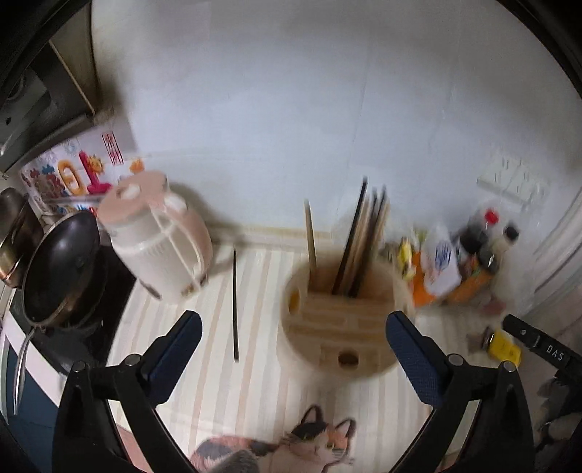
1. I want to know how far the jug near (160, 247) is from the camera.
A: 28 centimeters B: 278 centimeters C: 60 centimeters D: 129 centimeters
A
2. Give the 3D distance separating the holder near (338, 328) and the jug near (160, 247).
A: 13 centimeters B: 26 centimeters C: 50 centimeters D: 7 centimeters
B
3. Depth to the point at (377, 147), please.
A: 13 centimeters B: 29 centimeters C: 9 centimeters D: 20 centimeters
B
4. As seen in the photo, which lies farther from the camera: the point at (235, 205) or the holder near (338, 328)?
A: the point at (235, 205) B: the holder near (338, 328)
A
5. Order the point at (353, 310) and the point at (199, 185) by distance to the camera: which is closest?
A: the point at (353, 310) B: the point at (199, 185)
A
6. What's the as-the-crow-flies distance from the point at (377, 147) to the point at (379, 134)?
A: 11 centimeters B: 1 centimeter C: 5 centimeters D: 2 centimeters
D
